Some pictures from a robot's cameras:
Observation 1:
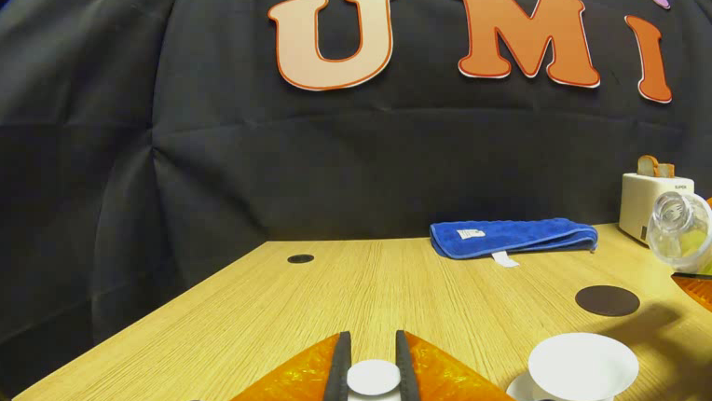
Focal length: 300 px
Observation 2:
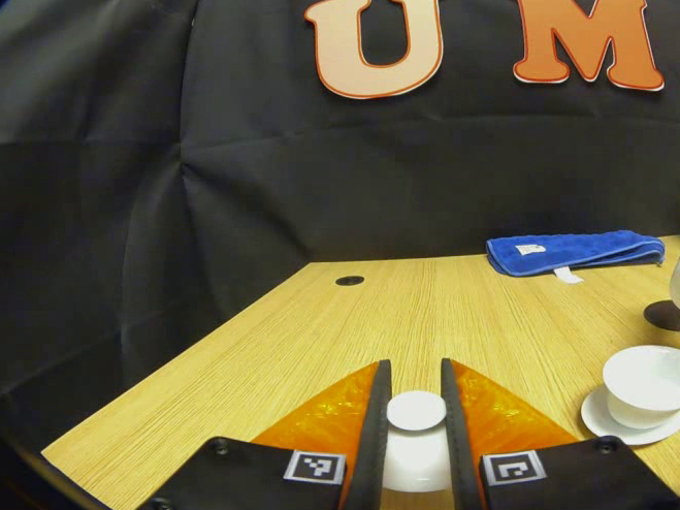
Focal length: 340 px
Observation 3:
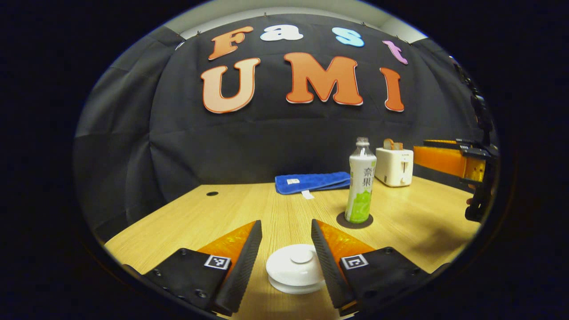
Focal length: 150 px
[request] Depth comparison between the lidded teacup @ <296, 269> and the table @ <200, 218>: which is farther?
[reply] The table is further away.
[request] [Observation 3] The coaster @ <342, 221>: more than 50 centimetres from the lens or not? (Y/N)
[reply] N.
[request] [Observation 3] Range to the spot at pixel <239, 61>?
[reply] Depth: 50.6 centimetres.
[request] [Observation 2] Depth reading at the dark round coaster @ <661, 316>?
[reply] Depth: 27.1 centimetres.
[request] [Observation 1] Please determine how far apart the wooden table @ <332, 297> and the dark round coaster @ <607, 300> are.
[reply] About 41.5 centimetres apart.
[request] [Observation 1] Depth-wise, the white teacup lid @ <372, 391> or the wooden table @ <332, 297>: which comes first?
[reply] The white teacup lid is nearer.
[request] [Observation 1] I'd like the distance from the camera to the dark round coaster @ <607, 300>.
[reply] Roughly 28.3 centimetres.
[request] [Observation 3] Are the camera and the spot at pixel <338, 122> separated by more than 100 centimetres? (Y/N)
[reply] N.
